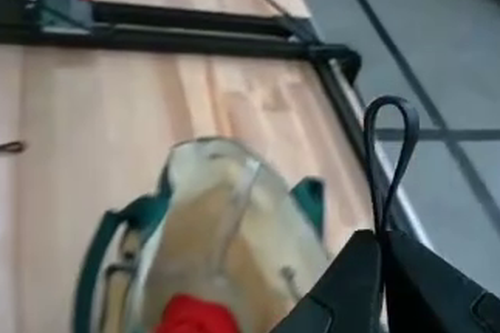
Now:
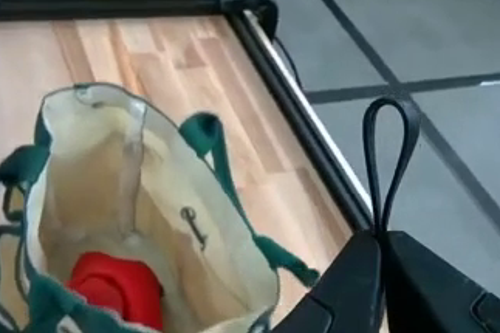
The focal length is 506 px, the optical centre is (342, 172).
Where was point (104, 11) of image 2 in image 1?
[202, 48]
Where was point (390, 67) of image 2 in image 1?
[441, 112]
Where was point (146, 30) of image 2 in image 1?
[238, 70]
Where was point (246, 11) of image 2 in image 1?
[332, 60]
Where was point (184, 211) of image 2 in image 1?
[285, 269]
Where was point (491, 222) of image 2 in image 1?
out of view
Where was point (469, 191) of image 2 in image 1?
out of view
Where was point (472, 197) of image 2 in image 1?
out of view
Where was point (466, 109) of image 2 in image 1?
out of view
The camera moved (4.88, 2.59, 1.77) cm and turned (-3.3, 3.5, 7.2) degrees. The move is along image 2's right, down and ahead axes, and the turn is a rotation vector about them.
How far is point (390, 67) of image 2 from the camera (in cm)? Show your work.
In image 1: (441, 112)
Lens distortion: small
Corrected for the turn = (441, 112) rotated by (3.3, -3.5, -7.2) degrees = (400, 73)
Shift in x = 400 - 390 = 10 px
Pixels from centre = 400 - 342 = 58 px
Depth = (focal length · move right - pixels from centre · move ahead) / shift = (506 · 4.88 - 58 · 1.77) / 10 = (2469.28 - 102.66) / 10 = 2366.62 / 10 = 236.7 cm
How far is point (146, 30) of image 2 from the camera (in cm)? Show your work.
In image 1: (238, 70)
Lens distortion: small
Corrected for the turn = (238, 70) rotated by (3.3, -3.5, -7.2) degrees = (190, 54)
Shift in x = 190 - 146 = 44 px
Pixels from centre = 190 - 342 = -152 px
Depth = (focal length · move right - pixels from centre · move ahead) / shift = (506 · 4.88 - (-152) · 1.77) / 44 = (2469.28 - (-269.04)) / 44 = 2738.32 / 44 = 62.2 cm
